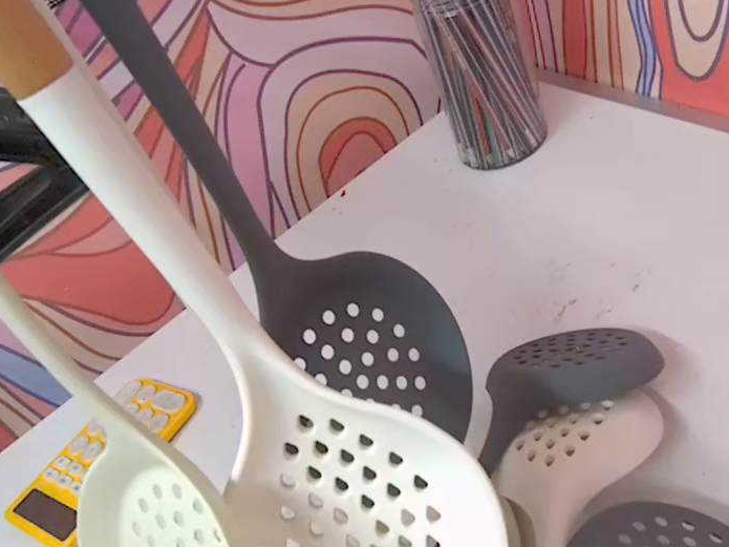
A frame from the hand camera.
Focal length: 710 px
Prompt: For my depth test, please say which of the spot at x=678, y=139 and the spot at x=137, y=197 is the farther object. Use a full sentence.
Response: Depth comparison of the spot at x=678, y=139 and the spot at x=137, y=197: the farther is the spot at x=678, y=139.

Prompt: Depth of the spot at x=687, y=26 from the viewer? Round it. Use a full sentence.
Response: Relative to the camera, the spot at x=687, y=26 sits at a depth of 58 centimeters.

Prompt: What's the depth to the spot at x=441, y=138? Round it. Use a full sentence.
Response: In camera coordinates, the spot at x=441, y=138 has a depth of 72 centimeters.

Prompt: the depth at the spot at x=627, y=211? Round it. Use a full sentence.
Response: The camera is separated from the spot at x=627, y=211 by 54 centimeters.

